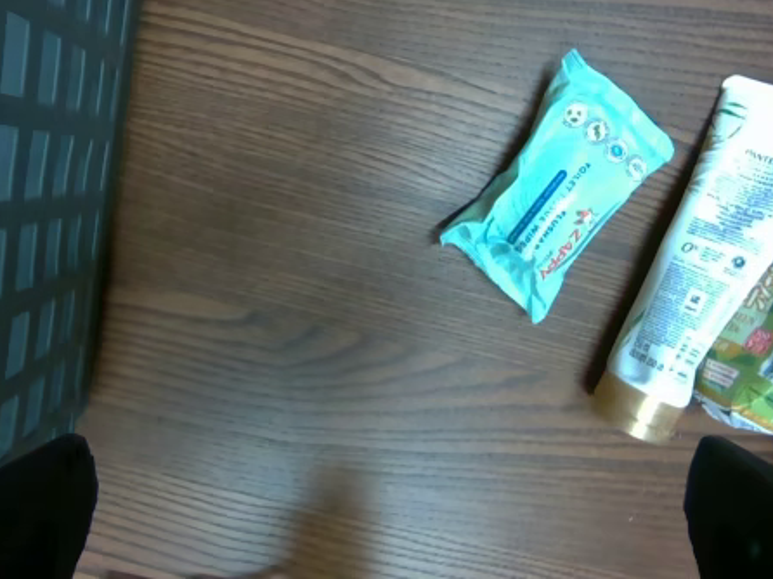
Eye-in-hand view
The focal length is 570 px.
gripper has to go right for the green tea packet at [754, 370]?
yes

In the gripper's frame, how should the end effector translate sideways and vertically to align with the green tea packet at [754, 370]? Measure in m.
right: 0.203 / down: 0.111

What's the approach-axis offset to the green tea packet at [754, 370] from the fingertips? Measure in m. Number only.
0.178

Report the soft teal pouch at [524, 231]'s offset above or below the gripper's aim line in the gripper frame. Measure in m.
down: 0.046

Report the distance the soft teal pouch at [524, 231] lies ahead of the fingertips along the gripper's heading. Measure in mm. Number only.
217

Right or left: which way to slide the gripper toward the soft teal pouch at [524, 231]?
right

